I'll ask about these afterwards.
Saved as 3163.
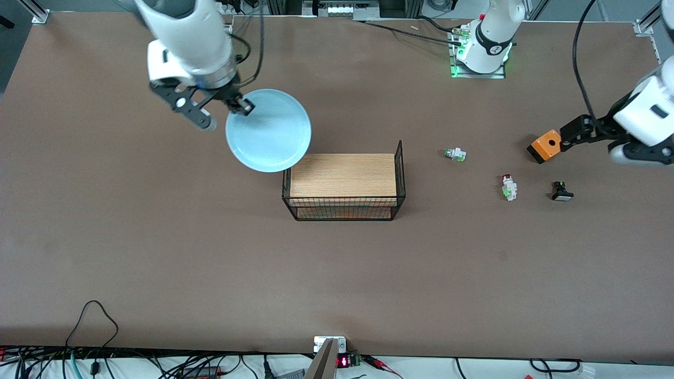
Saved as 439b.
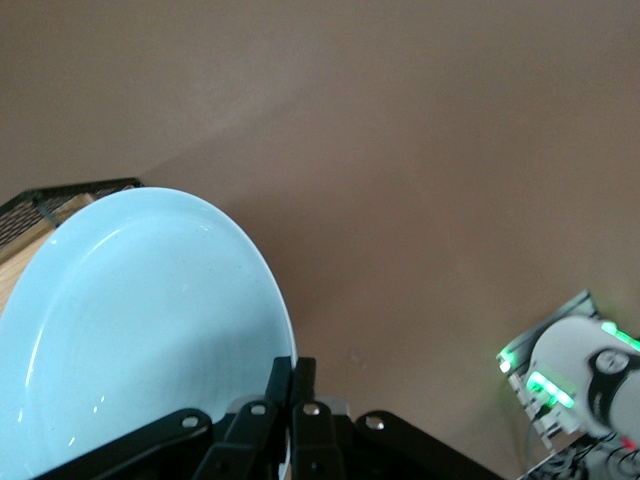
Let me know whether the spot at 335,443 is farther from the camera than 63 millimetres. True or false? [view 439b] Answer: True.
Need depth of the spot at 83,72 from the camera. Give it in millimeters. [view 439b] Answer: 461 millimetres.
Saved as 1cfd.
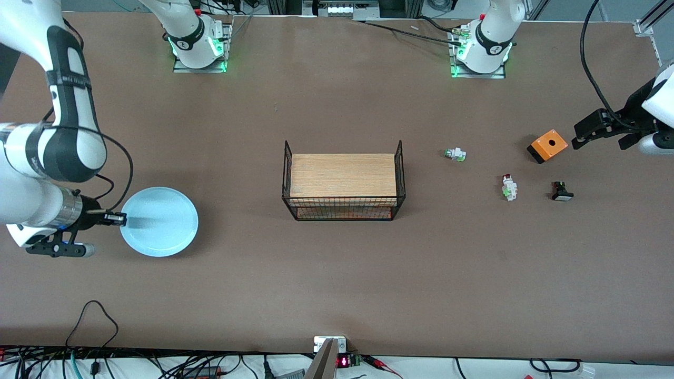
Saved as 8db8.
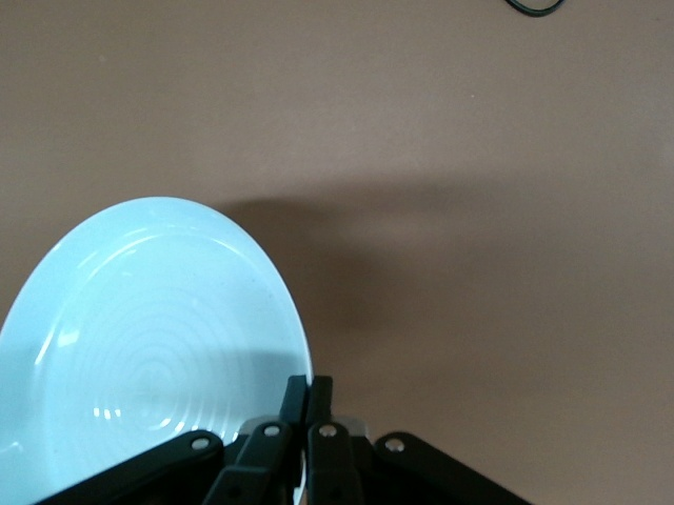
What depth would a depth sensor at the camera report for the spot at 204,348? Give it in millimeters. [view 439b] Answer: 181 millimetres.
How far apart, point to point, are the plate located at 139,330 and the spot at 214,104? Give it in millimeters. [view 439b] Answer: 382 millimetres.
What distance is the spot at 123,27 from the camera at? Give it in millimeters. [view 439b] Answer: 459 millimetres.
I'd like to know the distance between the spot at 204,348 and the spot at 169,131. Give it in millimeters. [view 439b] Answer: 391 millimetres.
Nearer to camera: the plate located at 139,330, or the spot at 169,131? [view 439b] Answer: The plate located at 139,330.
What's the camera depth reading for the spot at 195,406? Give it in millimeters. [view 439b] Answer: 180 millimetres.
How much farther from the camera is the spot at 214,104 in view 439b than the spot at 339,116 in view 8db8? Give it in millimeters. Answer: 190 millimetres.
